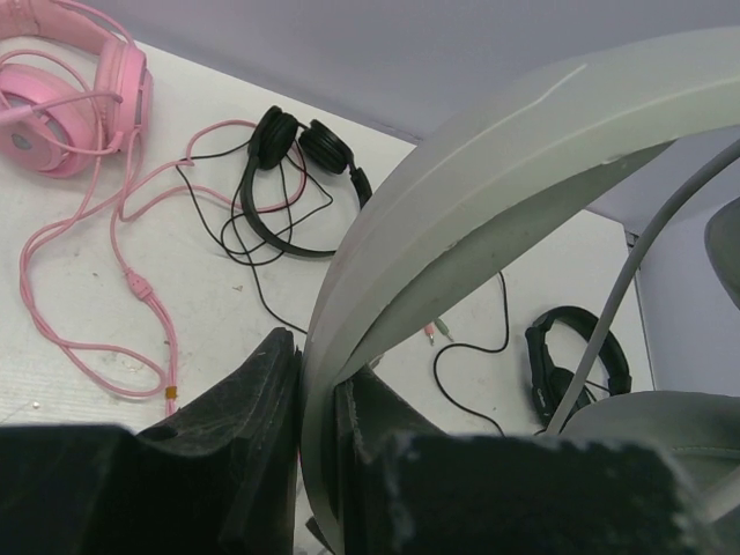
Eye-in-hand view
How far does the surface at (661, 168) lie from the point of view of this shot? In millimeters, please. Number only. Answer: 765
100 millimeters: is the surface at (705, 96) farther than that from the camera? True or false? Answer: False.
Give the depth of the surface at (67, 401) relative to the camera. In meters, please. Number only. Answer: 0.42
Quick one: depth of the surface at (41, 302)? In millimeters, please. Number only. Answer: 431
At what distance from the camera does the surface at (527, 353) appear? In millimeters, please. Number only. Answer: 691
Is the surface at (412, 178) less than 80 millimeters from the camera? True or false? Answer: False.
